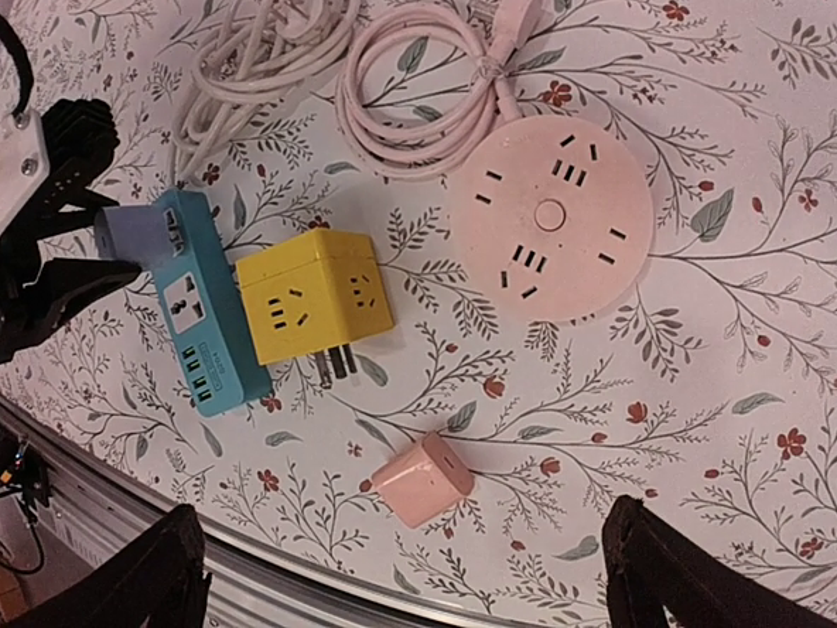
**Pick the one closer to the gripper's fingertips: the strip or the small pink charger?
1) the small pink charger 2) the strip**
1

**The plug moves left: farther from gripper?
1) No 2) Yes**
2

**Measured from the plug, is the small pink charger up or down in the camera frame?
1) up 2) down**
2

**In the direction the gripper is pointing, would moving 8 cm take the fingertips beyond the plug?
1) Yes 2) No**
2

